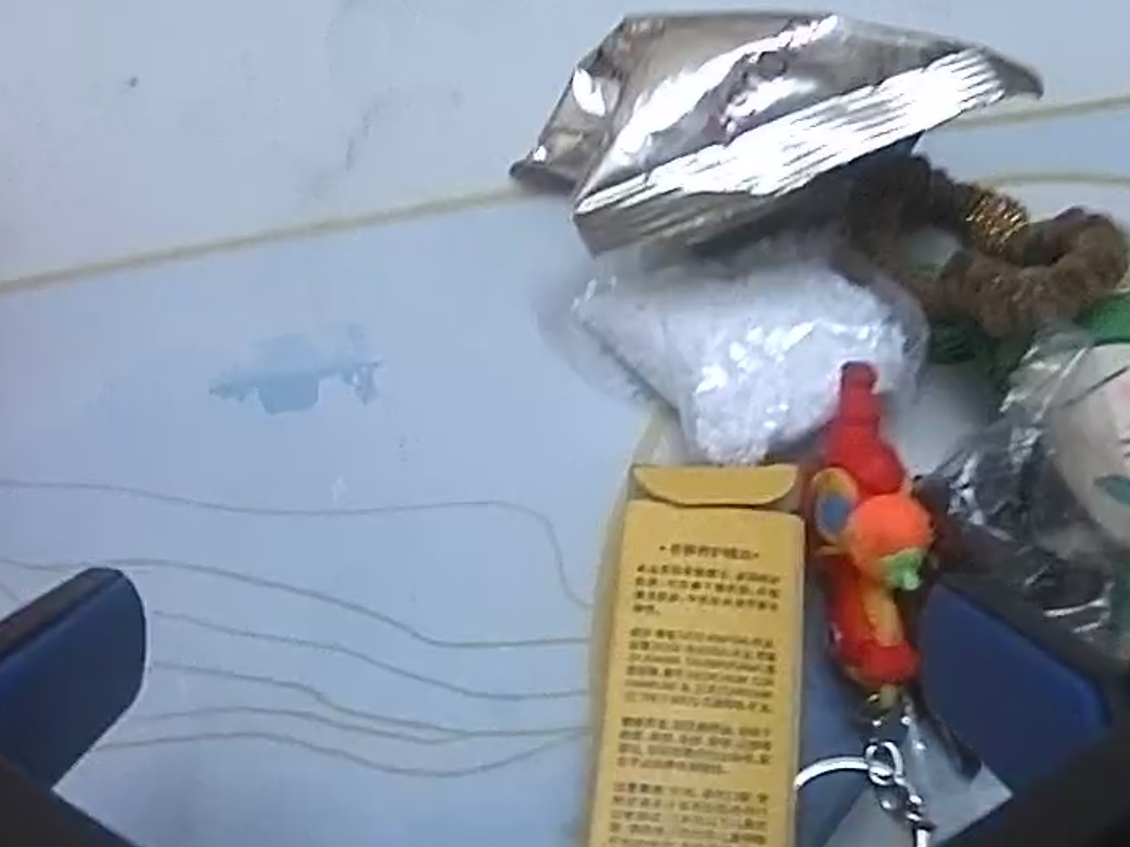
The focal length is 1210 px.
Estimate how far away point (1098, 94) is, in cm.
30.5
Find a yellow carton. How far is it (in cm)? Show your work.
Location: (699, 725)
Opposite edges: (596, 684), (800, 694)
Span in the image = sqrt((800 - 596)^2 + (694 - 684)^2) = 204 px
Actual span: about 3.2 cm
Distance from the camera = focal length * actual span / span in the image = 1210 * 3.2 / 204 = 19.0 cm
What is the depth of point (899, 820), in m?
0.195
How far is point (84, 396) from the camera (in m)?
0.251
